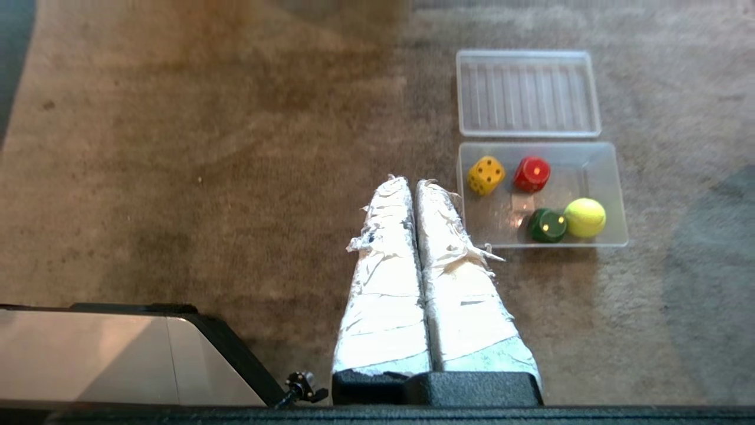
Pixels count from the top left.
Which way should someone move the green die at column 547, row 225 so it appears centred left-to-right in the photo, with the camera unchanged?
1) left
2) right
1)
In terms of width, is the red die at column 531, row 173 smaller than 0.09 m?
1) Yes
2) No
1)
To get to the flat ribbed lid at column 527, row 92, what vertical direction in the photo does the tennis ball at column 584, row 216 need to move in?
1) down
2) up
2)
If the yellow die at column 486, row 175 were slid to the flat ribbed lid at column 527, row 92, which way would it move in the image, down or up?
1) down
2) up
2)
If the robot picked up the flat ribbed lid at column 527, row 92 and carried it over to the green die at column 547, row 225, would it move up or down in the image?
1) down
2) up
1)
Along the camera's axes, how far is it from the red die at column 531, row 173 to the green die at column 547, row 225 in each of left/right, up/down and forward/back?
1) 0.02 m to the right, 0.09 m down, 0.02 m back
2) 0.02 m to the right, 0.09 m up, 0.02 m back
1)
